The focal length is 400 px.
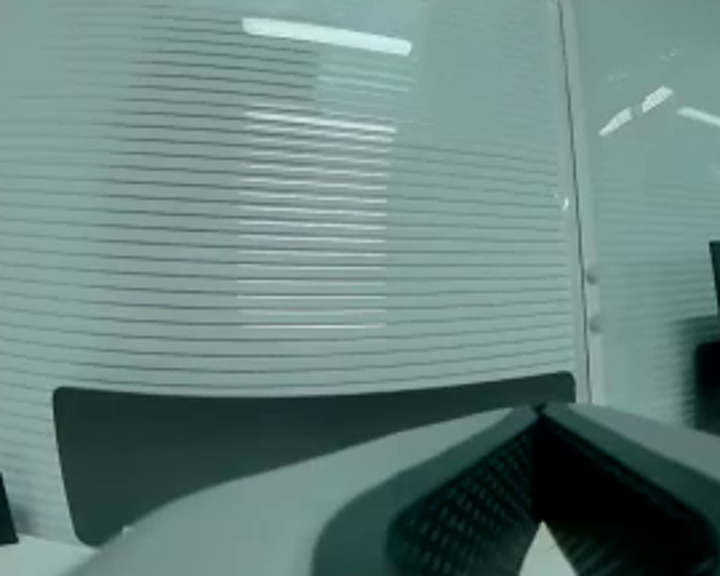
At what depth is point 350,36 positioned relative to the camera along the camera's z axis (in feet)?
2.078

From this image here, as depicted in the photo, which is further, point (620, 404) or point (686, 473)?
point (620, 404)

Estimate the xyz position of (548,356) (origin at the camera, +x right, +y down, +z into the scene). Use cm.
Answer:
(31.0, 12.7, 64.0)

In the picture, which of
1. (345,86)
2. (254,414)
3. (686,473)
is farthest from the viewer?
(345,86)

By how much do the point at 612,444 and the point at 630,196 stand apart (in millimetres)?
782

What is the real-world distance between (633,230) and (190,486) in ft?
2.835

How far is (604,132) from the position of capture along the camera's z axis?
659 millimetres

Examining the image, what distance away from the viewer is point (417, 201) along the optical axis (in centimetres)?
63.4

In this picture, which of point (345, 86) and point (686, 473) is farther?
point (345, 86)

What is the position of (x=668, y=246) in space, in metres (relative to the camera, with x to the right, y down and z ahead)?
(0.626, -0.067, 0.662)

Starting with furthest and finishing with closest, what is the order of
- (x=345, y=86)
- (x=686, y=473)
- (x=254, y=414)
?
(x=345, y=86)
(x=254, y=414)
(x=686, y=473)

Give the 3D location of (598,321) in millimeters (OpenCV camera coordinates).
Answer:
(418, 75, 641)

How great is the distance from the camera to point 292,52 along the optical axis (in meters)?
0.628

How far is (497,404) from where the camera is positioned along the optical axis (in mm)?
597

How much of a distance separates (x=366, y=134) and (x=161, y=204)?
328mm

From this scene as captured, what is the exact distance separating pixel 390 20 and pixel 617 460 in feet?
2.518

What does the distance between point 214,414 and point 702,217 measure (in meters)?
1.009

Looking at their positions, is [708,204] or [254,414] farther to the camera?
[708,204]

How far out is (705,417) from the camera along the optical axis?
1.979 feet

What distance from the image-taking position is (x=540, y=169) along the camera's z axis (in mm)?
648

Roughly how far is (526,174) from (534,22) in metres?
0.352

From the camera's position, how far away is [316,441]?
585mm

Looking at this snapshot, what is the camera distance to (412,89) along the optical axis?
63.8 centimetres
